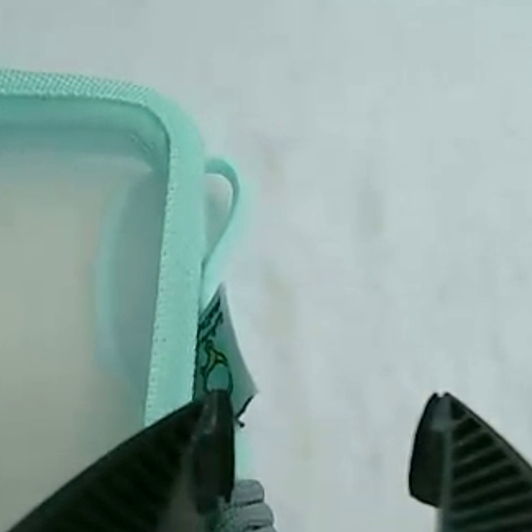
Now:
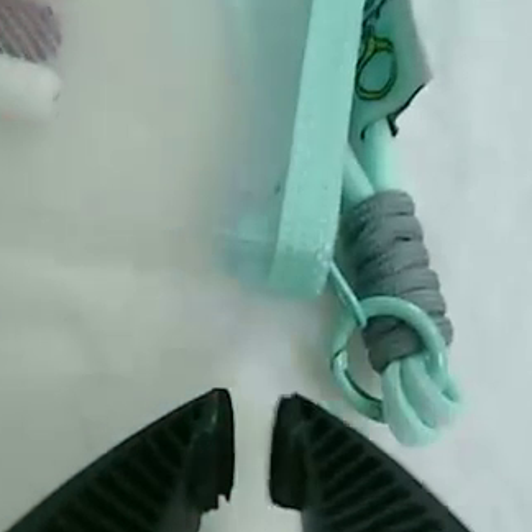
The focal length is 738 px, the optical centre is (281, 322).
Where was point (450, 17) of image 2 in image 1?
[285, 320]
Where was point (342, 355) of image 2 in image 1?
out of view
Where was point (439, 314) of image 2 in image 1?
out of view
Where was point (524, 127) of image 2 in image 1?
[355, 407]
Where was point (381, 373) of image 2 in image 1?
out of view
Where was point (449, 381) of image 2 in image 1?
out of view
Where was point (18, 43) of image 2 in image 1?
out of view
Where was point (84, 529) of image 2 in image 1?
on the gripper
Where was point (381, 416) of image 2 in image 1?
out of view
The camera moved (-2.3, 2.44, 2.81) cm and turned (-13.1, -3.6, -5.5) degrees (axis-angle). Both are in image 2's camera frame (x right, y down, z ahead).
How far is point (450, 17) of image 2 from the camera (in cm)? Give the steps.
In image 1: (285, 320)
Lens distortion: small
Corrected for the turn = (285, 320) rotated by (13.1, 3.6, 5.5) degrees = (341, 151)
Parallax in y = 151 − 17 = 134 px
Pixels from centre = 151 − 322 = -171 px
Depth = (focal length × move down − pixels from centre × move ahead) / parallax = (738 × 2.44 − (-171) × 2.81) / 134 = (1800.72 − (-480.51)) / 134 = 2281.23 / 134 = 17.0 cm
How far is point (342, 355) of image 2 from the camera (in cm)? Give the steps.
In image 1: out of view, so can't triangulate
Depth by eye ≈ 15.0 cm
